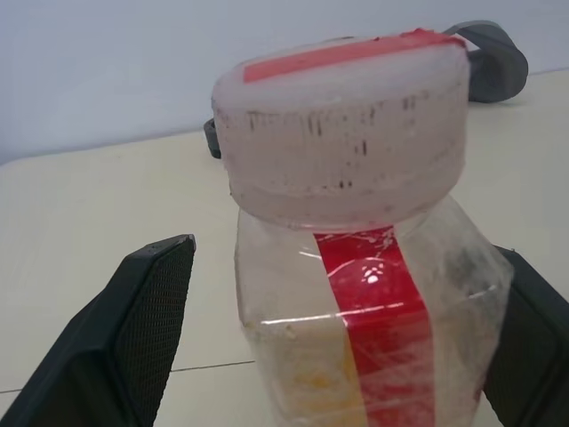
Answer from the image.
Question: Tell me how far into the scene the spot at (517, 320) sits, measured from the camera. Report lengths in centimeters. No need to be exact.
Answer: 7

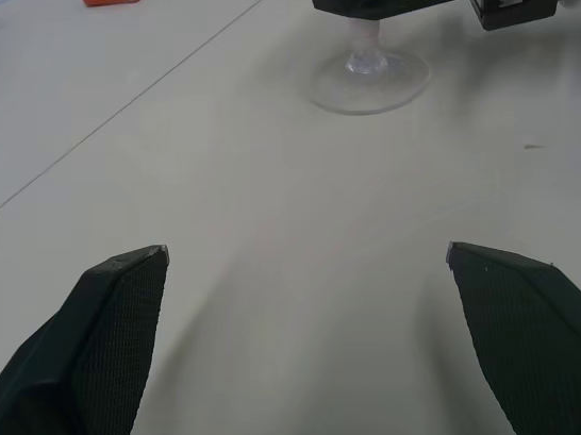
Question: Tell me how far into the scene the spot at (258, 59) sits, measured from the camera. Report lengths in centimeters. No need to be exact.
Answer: 26

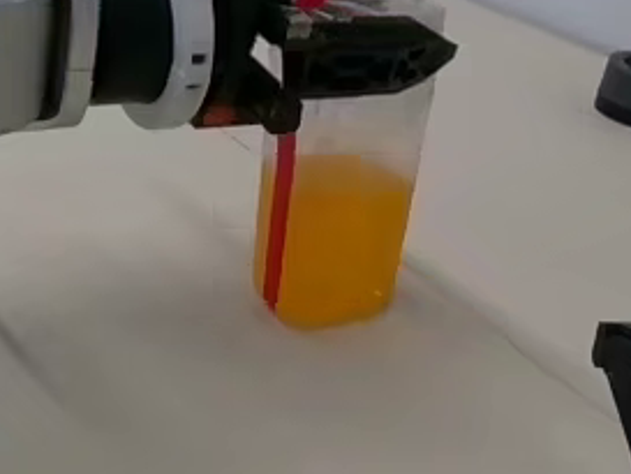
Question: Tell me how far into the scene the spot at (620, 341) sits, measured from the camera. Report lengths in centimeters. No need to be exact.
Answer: 10

